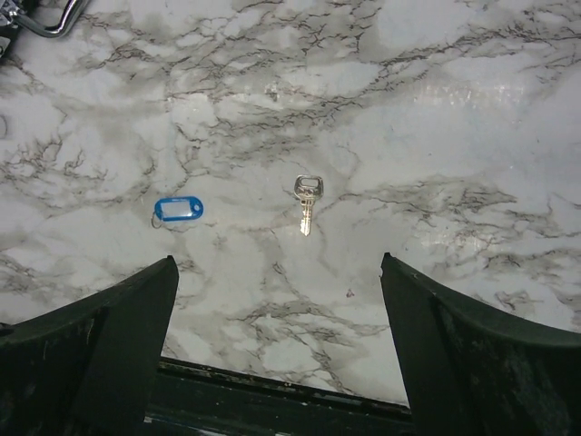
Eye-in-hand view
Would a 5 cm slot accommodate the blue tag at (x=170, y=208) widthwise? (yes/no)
Yes.

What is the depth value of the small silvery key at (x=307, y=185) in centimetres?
30.8

